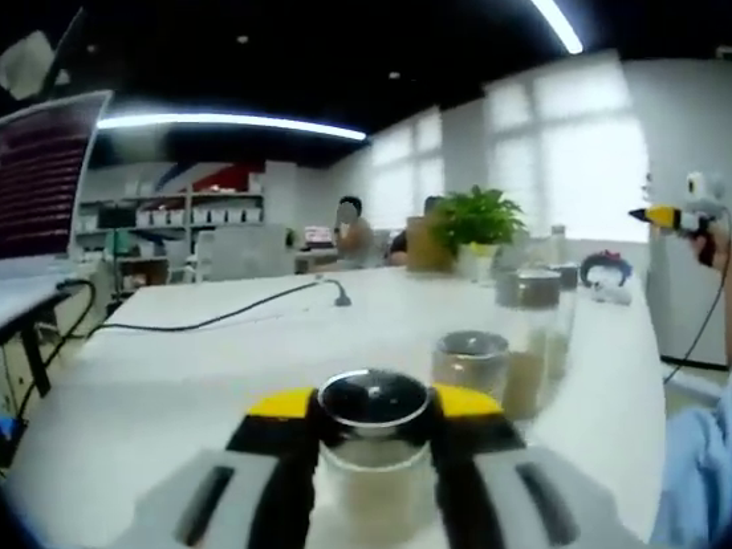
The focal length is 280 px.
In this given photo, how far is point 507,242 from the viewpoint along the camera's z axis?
1010 mm

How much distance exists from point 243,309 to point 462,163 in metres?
3.129

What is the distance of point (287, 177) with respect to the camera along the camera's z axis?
524.4 centimetres

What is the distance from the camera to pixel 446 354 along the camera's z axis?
14.0cm

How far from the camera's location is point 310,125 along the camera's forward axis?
11.101 ft

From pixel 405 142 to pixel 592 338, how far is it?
4.005 meters

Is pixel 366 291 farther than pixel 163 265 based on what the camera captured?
No

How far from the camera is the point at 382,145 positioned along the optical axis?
4.185 m

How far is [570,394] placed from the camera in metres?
0.195

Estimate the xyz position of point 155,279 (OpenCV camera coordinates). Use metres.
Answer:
(-3.773, 0.114, 3.894)

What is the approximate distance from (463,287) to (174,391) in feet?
2.587

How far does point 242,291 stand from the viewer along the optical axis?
0.797m

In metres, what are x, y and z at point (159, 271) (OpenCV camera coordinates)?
(-3.714, -0.029, 3.950)

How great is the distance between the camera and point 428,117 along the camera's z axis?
3249 mm

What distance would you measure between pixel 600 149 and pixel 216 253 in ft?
9.923

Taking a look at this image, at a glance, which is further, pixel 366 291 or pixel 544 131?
pixel 544 131

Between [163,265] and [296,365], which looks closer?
[296,365]

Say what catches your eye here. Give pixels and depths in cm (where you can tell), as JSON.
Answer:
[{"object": "blue sleeve", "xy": [715, 458]}, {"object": "seasoning bottle", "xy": [370, 450], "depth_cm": 7.7}, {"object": "laptop", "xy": [24, 177]}, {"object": "white table", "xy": [183, 391], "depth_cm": 22.0}, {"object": "black cable", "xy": [222, 317]}, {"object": "potted plant", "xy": [474, 224], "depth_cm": 97.6}]
